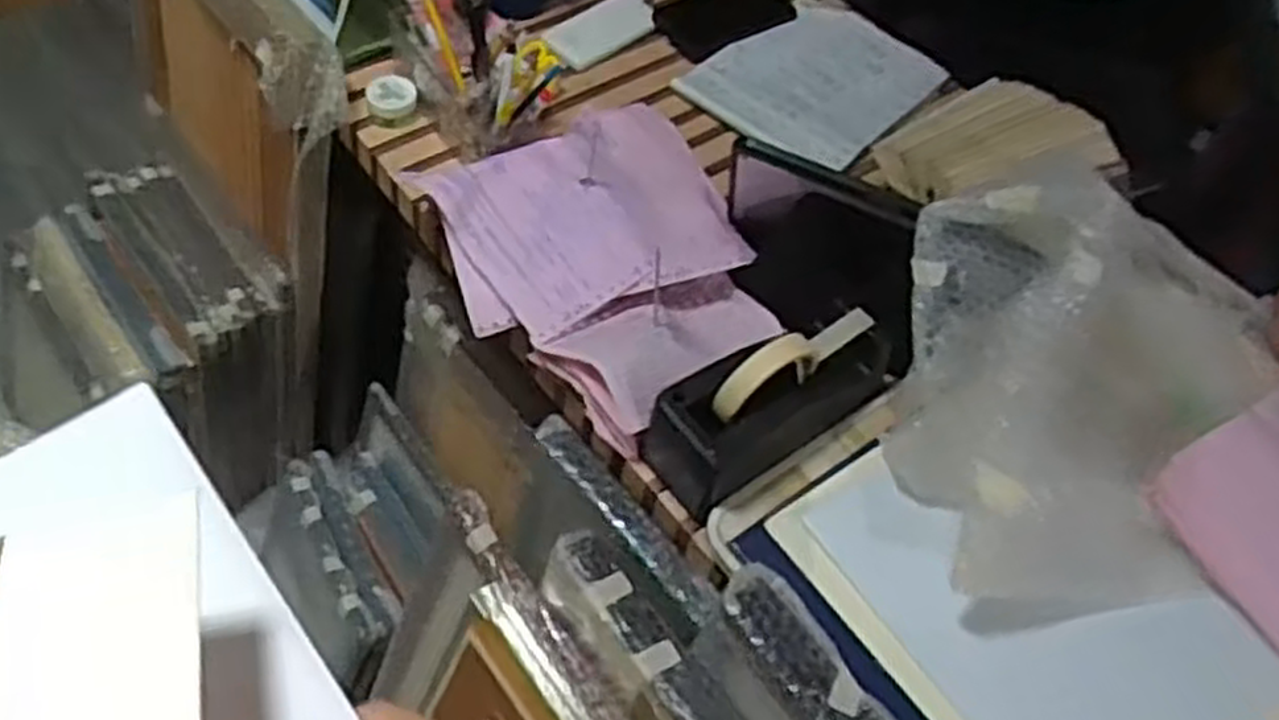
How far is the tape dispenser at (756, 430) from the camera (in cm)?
81.6
